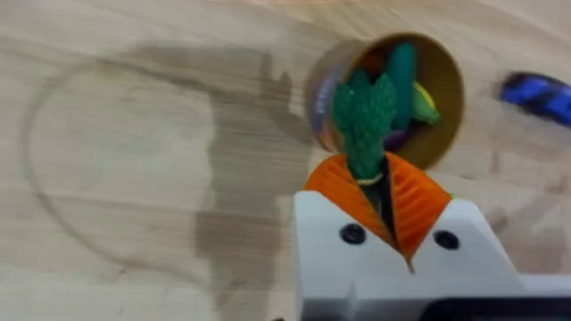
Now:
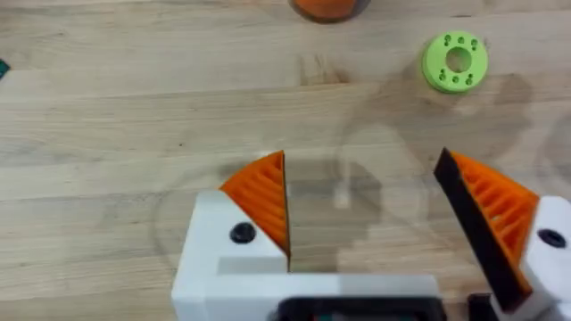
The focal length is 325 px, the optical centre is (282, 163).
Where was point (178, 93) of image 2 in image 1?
[132, 205]
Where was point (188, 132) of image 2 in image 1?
[136, 259]
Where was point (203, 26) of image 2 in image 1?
[189, 117]
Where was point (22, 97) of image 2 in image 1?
out of view
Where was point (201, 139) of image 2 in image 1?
[152, 270]
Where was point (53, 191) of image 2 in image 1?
out of view
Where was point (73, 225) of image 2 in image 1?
out of view
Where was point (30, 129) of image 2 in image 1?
out of view
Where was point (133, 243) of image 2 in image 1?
out of view
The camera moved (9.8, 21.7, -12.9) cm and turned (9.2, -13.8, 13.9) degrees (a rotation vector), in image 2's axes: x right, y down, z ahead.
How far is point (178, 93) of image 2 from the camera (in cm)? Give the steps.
Same point in image 1: (132, 205)
Lens distortion: small
Corrected for the turn = (132, 205) rotated by (-9.2, 13.8, -13.9) degrees = (234, 279)
Parallax in y = 279 - 93 = 186 px
Pixels from centre = 279 - 163 = 116 px
Depth = (focal length * move down - pixels from centre * move ahead) / parallax = (325 * 21.7 - 116 * (-12.9)) / 186 = (7052.5 - (-1496.4)) / 186 = 8548.9 / 186 = 46.0 cm
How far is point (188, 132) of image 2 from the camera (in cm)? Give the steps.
Same point in image 1: (136, 259)
Lens distortion: small
Corrected for the turn = (136, 259) rotated by (-9.2, 13.8, -13.9) degrees = (248, 334)
Parallax in y = 334 - 132 = 202 px
Pixels from centre = 334 - 163 = 171 px
Depth = (focal length * move down - pixels from centre * move ahead) / parallax = (325 * 21.7 - 171 * (-12.9)) / 202 = (7052.5 - (-2205.9)) / 202 = 9258.4 / 202 = 45.8 cm
